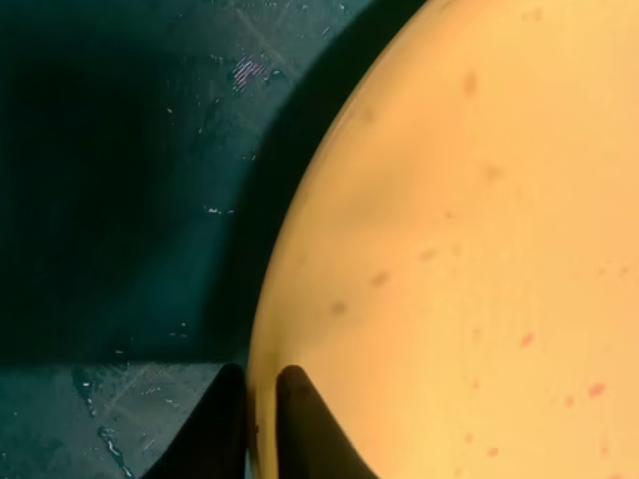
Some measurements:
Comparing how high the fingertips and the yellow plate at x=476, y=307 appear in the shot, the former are lower.
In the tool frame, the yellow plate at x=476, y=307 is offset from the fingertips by 4.9 cm to the right, 0.7 cm up and 1.8 cm forward.
